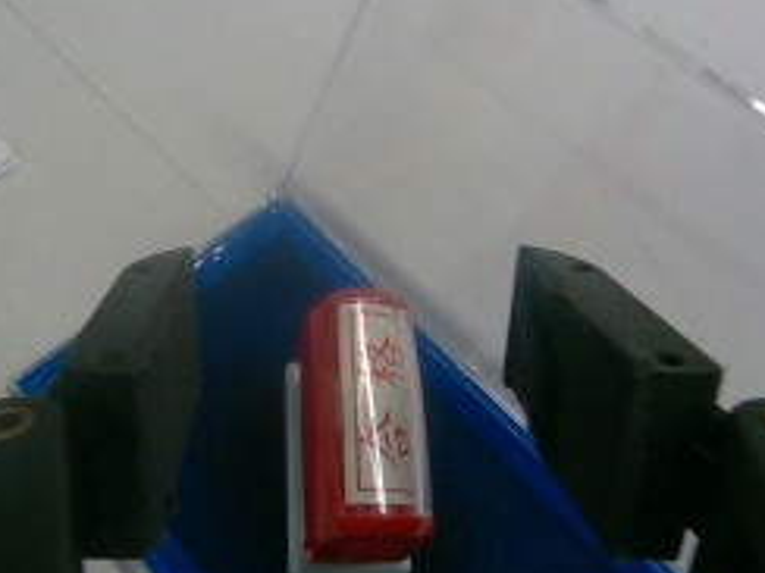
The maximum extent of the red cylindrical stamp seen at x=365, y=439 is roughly 52mm.
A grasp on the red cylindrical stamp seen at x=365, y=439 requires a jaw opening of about 24mm.
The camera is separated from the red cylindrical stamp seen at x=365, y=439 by 126mm.
